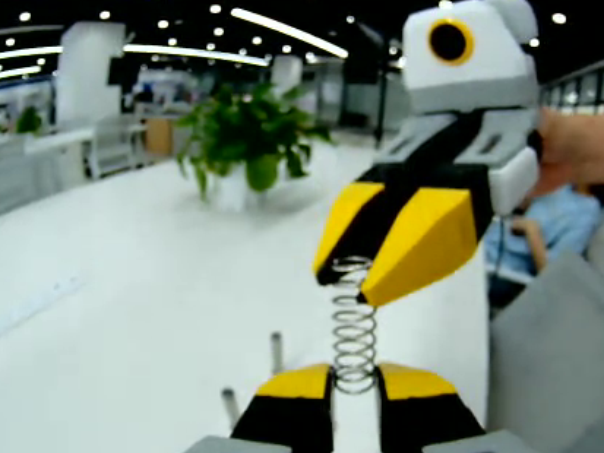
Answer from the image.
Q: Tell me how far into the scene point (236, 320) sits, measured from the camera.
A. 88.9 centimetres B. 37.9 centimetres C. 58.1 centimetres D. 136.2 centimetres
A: B
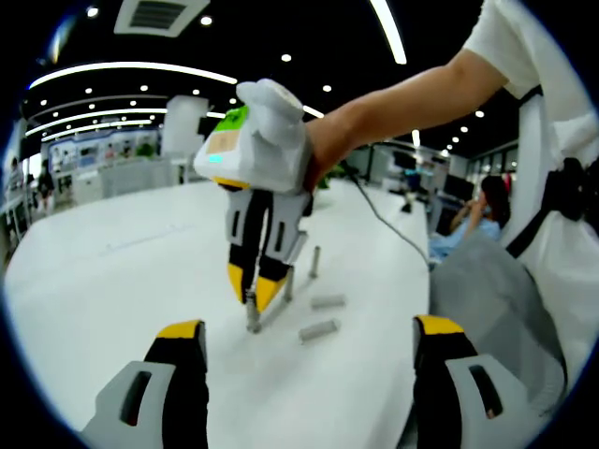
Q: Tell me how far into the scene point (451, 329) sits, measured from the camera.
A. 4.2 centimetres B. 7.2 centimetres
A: B
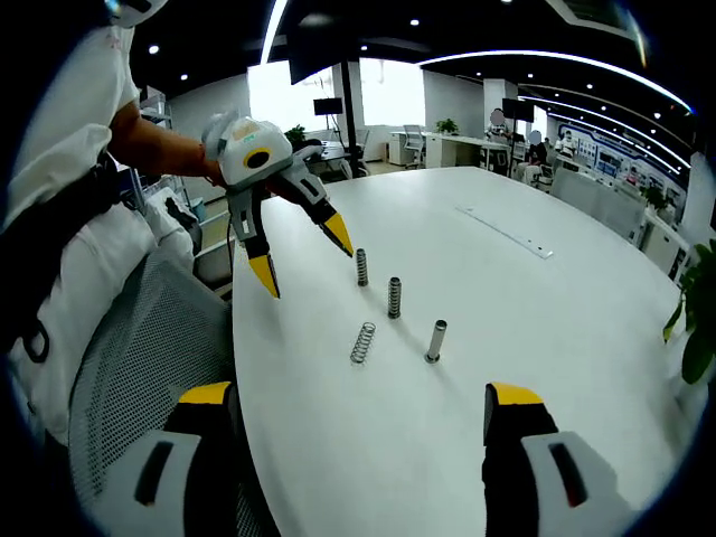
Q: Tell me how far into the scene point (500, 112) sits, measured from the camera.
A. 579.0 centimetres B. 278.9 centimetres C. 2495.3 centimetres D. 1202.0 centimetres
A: B
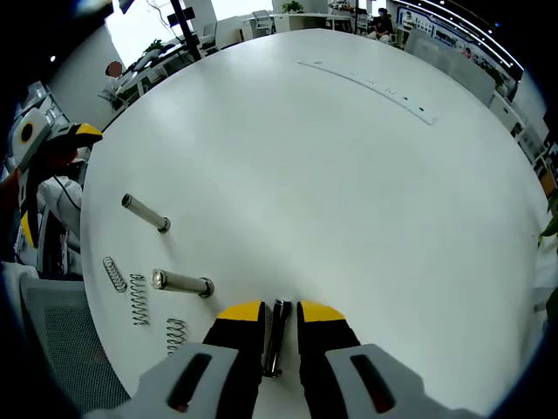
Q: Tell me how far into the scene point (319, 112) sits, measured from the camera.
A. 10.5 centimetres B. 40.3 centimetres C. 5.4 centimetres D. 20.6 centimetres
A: D
